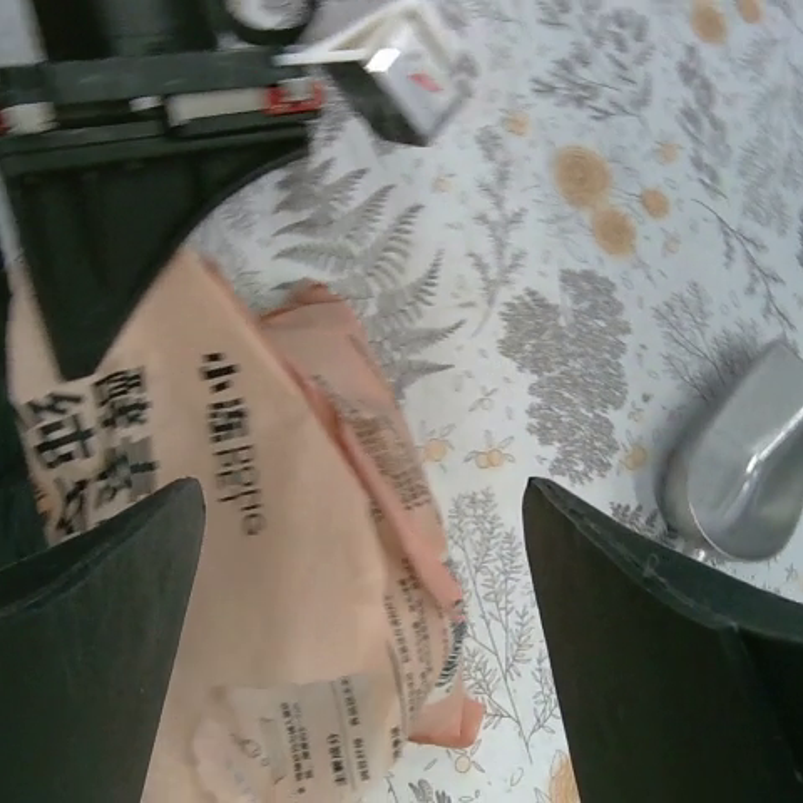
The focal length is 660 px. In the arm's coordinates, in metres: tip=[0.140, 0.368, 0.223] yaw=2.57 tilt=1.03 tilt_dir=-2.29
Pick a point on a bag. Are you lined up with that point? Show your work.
Bag: at (318, 661)
Going straight down, the gripper lands at: (309, 495)
Offset right in the image: about 0.003 m
Offset up in the image: about -0.054 m
Image right, in the arm's axes = (cos(yaw), sin(yaw)) = (cos(2.57), sin(2.57)) = (-0.841, 0.541)
Image up, in the arm's axes = (-sin(yaw), cos(yaw)) = (-0.541, -0.841)
Move = offset right * image right + offset up * image up = 0.003 * (-0.841, 0.541) + (-0.054) * (-0.541, -0.841) = (0.027, 0.047) m
Goal = tip + move = (0.140, 0.368) + (0.027, 0.047) = (0.167, 0.415) m
Length of the move = sqrt(0.027^2 + 0.047^2) = 0.054 m
Lined up (within 0.02 m)? 0.054 >= 0.02, so no
